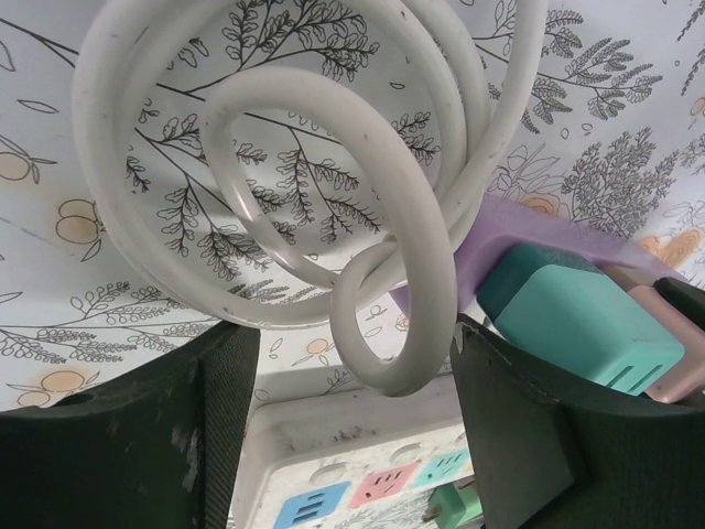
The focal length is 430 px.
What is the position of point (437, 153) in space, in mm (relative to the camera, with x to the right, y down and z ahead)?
(29, -36, 141)

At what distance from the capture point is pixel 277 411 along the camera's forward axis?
0.188m

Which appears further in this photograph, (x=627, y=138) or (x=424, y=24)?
(x=627, y=138)

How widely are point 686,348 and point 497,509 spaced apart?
0.086 m

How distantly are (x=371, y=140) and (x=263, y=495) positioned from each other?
0.545 ft

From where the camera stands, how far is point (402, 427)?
0.202 m

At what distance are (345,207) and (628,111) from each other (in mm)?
118

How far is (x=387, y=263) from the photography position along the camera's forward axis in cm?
12.6

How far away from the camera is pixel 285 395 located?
0.636ft

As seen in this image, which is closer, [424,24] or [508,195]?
[424,24]

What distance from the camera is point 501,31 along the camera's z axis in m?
0.122

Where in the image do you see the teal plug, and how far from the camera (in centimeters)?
[573,324], 11.5 centimeters

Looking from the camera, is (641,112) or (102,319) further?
(641,112)

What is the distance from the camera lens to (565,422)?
6.5 centimetres

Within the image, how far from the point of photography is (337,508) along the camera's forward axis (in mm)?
224

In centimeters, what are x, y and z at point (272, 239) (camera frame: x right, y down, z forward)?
(-2.3, -0.8, 13.1)

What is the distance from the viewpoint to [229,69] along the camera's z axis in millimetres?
101

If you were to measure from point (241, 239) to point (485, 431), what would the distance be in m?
0.086

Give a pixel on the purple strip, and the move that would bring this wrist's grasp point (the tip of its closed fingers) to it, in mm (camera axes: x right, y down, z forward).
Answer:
(518, 226), offset (55, -32, -6)
